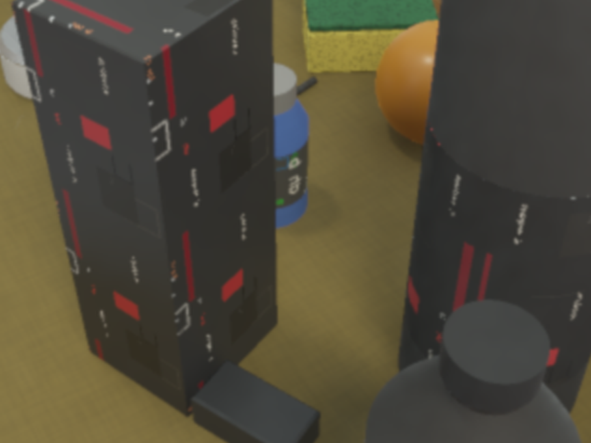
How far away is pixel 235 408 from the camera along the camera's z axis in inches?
16.65

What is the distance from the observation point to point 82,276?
1.395 ft

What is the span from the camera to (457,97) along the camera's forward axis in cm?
32.4

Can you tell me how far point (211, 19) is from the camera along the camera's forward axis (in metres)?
0.324

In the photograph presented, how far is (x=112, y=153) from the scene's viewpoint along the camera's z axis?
13.69 inches

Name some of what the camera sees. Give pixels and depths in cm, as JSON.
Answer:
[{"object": "sponge", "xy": [360, 21], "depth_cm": 62.1}]
